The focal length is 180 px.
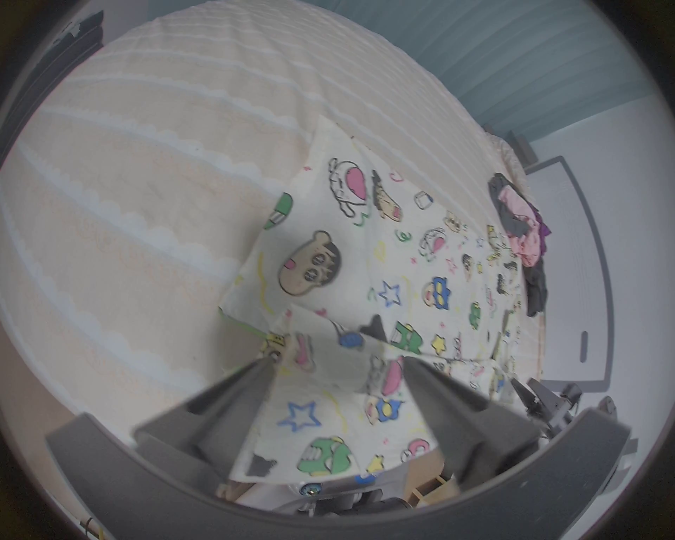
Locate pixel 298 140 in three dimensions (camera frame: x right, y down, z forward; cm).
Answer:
(-3.8, -12.7, 15.3)

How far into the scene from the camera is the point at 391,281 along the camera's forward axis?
0.538 feet

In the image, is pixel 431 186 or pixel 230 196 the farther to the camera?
pixel 431 186

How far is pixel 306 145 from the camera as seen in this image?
6.16 inches

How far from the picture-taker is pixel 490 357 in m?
0.253

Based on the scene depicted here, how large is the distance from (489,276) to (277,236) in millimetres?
379

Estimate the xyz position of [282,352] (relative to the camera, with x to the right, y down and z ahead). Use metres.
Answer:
(-0.032, 0.048, 0.100)

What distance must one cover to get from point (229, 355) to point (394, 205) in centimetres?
20.4

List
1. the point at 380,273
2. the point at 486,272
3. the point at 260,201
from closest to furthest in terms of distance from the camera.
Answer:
the point at 260,201
the point at 380,273
the point at 486,272

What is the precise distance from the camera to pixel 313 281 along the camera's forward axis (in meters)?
0.125

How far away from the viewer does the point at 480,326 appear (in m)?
0.250

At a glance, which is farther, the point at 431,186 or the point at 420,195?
the point at 431,186

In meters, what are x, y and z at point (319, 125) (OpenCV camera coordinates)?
(-0.017, -0.137, 0.145)

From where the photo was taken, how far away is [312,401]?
0.326ft

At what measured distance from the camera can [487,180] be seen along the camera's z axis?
0.442 meters

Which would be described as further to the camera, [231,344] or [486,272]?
[486,272]

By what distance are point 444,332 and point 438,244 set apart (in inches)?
4.29

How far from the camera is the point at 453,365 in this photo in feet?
0.555

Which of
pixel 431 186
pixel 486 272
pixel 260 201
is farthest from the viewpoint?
pixel 486 272

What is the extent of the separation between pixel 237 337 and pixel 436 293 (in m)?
0.206

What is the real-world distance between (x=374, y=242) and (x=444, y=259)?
0.399ft

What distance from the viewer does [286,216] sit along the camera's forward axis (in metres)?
0.134

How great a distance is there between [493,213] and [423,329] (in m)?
0.447
